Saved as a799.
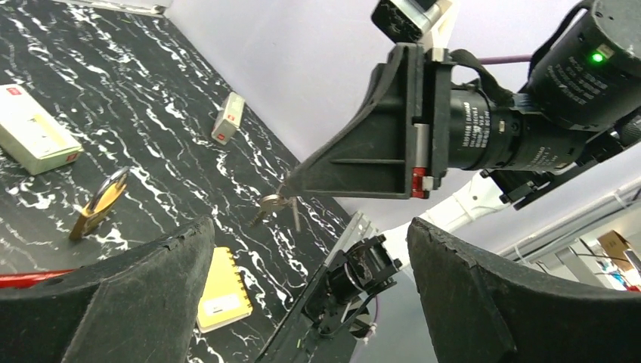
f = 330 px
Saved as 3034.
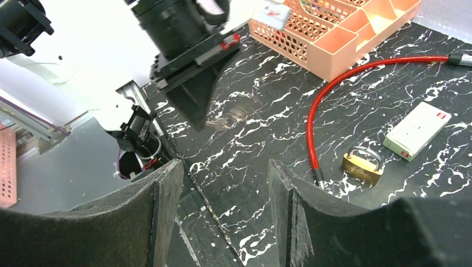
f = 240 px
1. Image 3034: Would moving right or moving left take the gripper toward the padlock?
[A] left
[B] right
[B]
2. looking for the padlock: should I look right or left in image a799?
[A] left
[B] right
[A]
